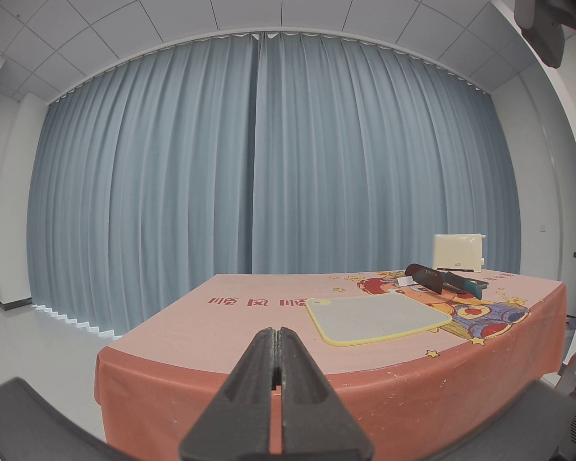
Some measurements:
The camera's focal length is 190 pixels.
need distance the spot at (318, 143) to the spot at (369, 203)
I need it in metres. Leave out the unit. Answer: 0.55
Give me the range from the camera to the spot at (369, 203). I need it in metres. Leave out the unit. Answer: 1.27
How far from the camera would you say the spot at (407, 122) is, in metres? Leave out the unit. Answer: 1.31
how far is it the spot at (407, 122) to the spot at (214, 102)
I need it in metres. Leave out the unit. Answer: 1.58
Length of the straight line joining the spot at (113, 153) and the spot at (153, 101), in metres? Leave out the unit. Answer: 0.58
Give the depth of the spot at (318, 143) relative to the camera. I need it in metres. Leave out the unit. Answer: 1.27
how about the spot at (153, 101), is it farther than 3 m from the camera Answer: no
